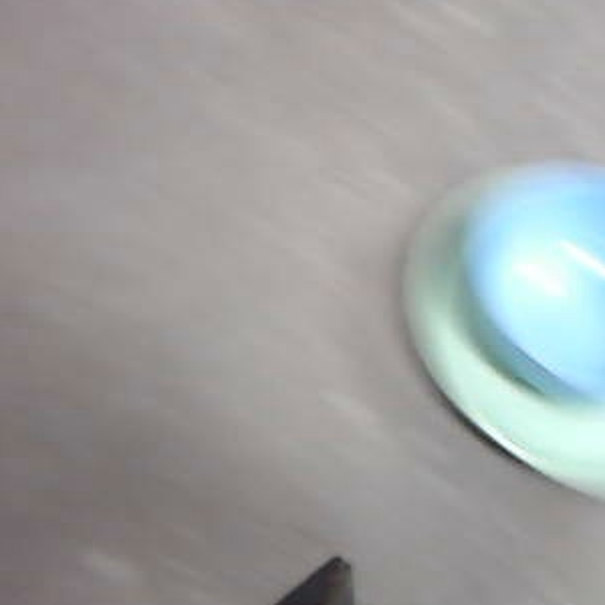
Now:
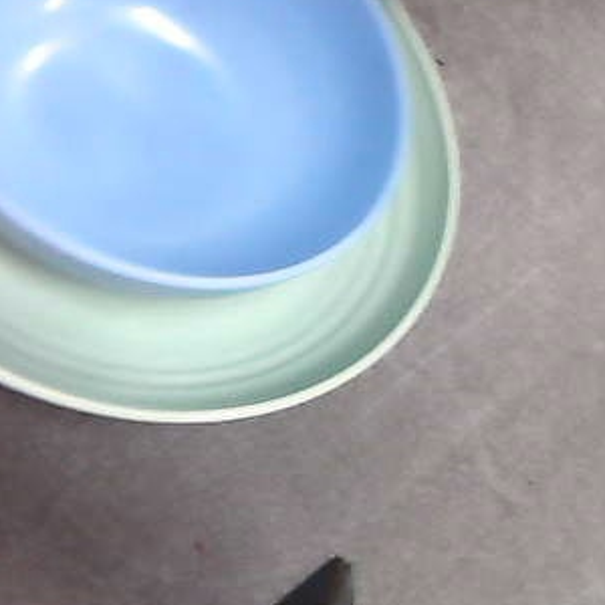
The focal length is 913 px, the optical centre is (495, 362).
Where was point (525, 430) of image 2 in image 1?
out of view
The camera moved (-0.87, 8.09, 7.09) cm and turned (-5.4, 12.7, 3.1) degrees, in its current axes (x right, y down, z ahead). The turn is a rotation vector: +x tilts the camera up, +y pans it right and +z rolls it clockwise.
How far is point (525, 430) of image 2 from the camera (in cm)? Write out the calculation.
Match in image 1: out of view, so can't triangulate
Estimated depth ≈ 37.4 cm
